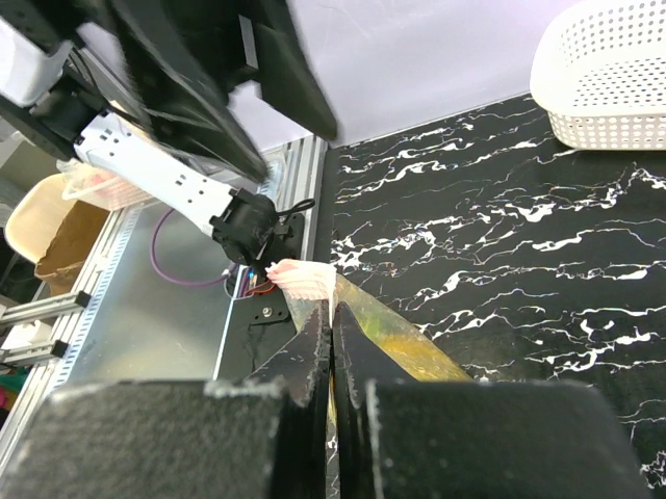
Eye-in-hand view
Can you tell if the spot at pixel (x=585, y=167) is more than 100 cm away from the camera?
no
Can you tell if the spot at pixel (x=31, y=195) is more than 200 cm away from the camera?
no
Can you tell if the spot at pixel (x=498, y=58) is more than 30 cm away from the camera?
yes
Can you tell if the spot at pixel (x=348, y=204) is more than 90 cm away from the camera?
no
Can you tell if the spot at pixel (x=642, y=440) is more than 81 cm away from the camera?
no
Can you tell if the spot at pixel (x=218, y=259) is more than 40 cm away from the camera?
yes
